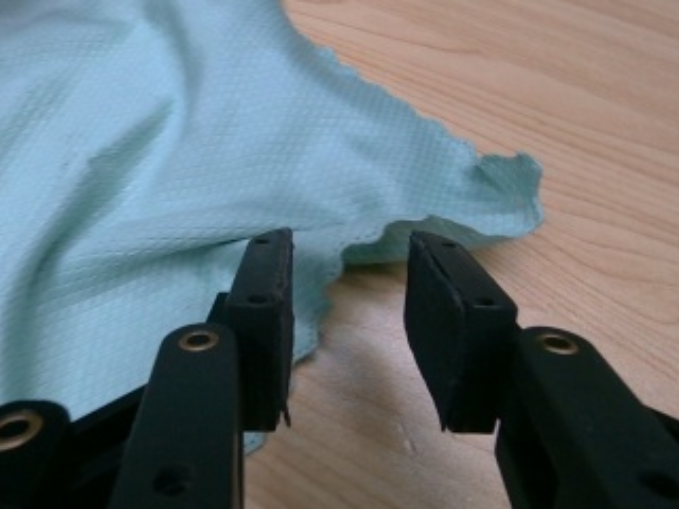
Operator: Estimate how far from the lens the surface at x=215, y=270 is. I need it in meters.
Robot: 0.125m
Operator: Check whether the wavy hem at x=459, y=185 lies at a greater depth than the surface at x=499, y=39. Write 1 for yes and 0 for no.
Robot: 0
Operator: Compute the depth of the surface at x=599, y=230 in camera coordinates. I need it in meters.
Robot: 0.152m
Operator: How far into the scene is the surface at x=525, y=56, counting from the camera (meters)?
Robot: 0.193m
